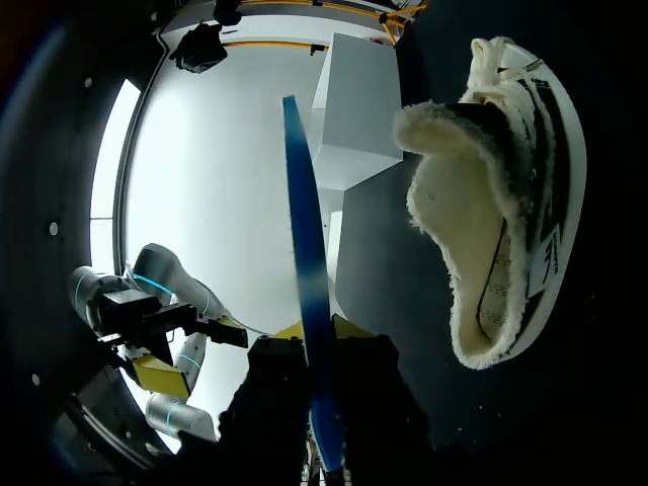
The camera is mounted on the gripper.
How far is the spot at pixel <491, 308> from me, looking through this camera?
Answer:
Approx. 0.132 metres
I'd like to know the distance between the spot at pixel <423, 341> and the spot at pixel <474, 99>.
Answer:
Approx. 0.270 metres
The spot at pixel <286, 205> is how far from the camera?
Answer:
Approx. 1.463 metres
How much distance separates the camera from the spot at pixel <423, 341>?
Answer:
Approx. 0.238 metres
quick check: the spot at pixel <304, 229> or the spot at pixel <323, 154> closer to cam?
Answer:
The spot at pixel <304, 229>
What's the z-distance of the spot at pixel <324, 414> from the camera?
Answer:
Approx. 0.072 metres
